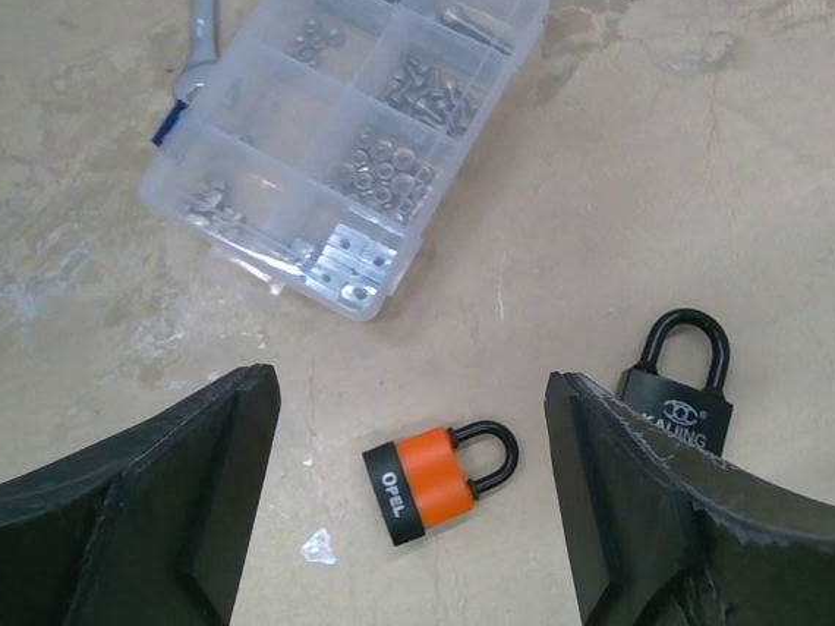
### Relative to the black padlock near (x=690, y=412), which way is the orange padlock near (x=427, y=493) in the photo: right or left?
left

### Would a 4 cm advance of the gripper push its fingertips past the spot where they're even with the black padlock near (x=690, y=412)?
no

